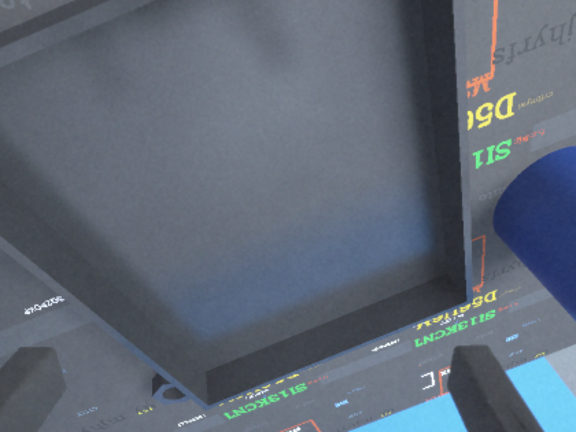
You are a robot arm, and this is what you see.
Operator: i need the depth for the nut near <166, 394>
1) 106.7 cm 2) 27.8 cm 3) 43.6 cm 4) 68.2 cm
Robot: 2) 27.8 cm
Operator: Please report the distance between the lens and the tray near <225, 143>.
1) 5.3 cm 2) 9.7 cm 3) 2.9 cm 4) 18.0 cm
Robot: 4) 18.0 cm
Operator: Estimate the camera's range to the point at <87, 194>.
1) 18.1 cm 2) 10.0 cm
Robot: 1) 18.1 cm
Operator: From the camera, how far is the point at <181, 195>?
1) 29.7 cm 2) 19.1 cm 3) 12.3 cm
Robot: 2) 19.1 cm
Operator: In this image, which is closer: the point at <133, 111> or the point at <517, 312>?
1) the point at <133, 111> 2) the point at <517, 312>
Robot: 1) the point at <133, 111>
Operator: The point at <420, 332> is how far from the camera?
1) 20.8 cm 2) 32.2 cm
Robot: 2) 32.2 cm
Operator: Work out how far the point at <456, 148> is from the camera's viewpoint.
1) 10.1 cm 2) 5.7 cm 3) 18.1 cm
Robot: 3) 18.1 cm
